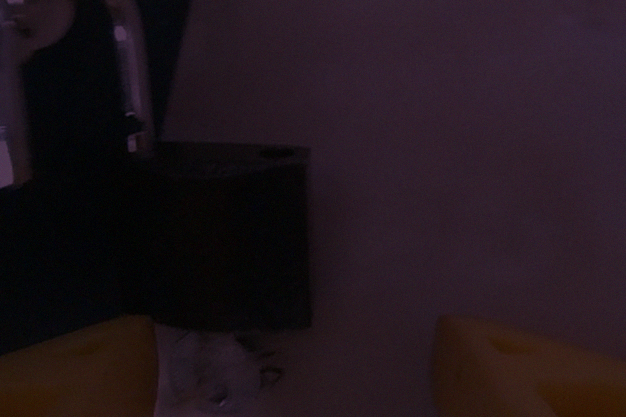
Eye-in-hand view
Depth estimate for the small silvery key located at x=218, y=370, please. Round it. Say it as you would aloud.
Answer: ten centimetres
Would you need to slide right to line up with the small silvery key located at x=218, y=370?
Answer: no
